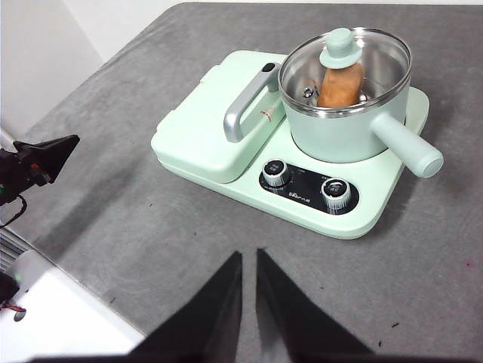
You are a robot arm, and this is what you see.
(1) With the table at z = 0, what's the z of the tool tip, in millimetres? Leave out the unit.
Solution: 295
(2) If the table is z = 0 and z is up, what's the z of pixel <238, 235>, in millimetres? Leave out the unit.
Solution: 0
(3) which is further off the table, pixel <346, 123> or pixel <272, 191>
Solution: pixel <346, 123>
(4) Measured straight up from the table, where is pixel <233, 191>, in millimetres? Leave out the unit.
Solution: 48
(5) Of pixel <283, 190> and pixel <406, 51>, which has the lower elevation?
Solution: pixel <283, 190>
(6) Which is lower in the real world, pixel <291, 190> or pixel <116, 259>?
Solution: pixel <116, 259>
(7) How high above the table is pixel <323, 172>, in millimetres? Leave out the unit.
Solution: 54
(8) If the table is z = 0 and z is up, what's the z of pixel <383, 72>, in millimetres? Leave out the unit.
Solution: 120
